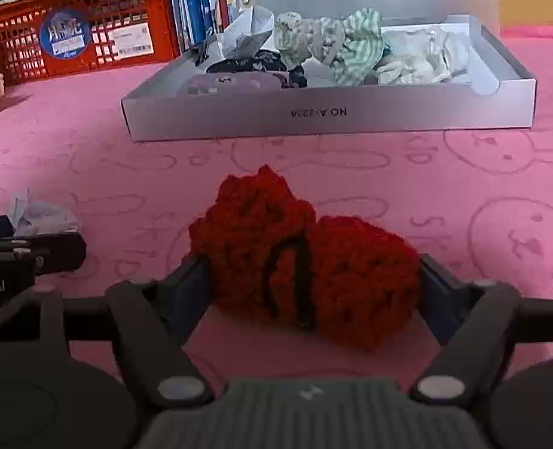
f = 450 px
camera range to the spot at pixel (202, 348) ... 16.6 centimetres
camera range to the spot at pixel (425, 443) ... 4.8 centimetres
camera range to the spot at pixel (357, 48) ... 33.0 centimetres
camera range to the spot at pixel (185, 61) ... 42.3 centimetres
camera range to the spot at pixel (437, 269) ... 11.7 centimetres
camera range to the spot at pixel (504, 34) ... 44.5 centimetres
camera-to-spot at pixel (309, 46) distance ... 34.5 centimetres
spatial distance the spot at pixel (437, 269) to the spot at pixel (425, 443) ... 7.5 centimetres
